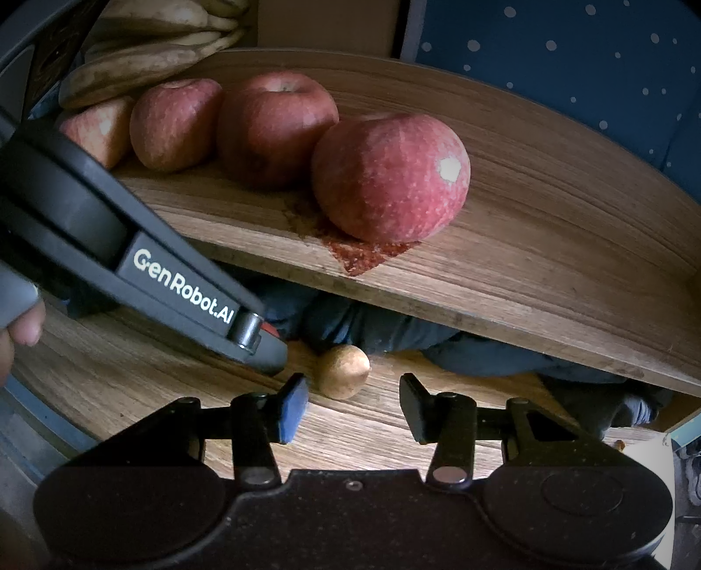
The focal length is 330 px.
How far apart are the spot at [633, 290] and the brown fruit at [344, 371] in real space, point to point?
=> 185 millimeters
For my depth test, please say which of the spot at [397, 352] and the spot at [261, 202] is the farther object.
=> The spot at [397, 352]
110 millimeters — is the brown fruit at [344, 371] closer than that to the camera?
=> No
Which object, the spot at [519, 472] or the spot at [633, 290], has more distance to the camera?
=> The spot at [633, 290]
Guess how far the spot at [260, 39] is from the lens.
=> 157 millimeters
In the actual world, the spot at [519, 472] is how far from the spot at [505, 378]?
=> 144 millimeters
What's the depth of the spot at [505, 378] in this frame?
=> 182 millimeters
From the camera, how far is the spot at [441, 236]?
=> 155 millimeters
